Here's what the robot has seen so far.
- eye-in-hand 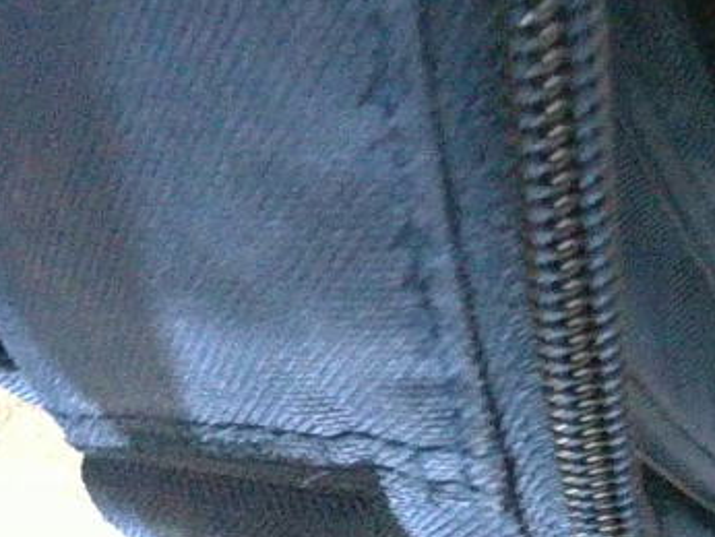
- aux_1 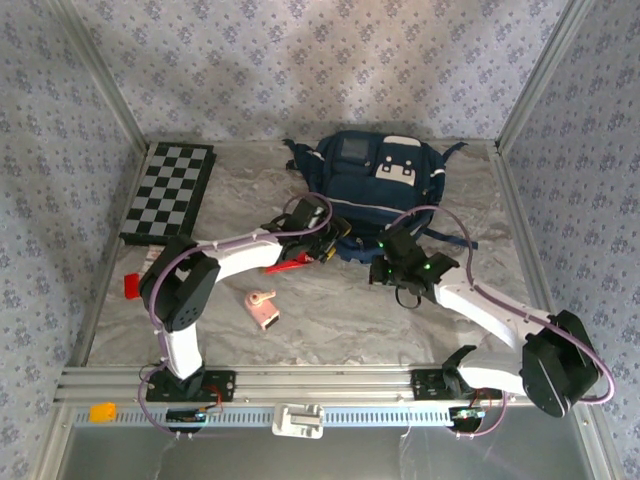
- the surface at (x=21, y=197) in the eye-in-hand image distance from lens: 88 millimetres
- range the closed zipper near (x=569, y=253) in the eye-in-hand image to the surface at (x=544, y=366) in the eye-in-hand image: 11 millimetres
